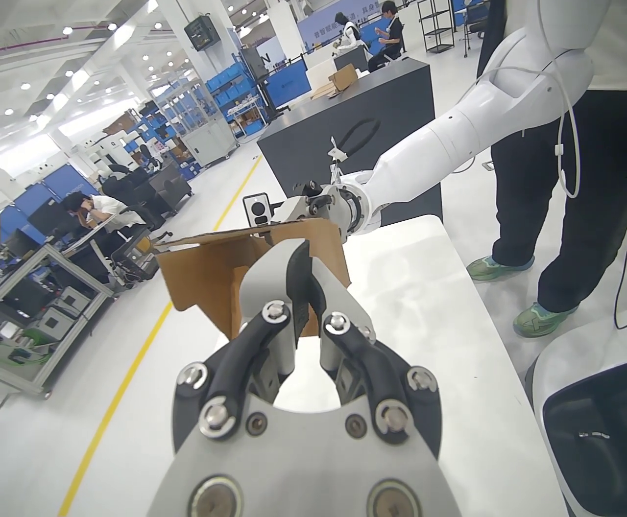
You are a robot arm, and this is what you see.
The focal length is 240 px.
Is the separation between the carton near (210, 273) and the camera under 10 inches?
yes
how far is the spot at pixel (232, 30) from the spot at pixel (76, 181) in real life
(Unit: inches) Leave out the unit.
213.5
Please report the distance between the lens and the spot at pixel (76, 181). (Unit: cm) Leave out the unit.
508.1
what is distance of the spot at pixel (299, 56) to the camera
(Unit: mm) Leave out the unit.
5683
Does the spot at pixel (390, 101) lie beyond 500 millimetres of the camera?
yes
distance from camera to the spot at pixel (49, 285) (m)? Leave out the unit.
2.557
